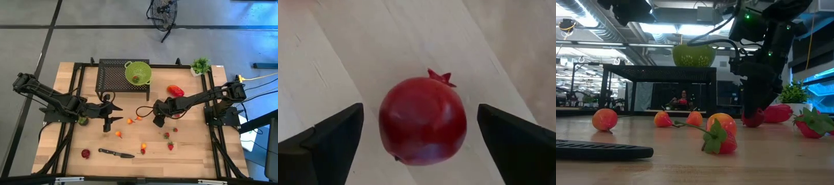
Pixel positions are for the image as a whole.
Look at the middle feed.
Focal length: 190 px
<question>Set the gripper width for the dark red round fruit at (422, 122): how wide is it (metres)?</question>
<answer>0.045 metres</answer>
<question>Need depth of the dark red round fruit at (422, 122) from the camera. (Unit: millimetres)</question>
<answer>86 millimetres</answer>
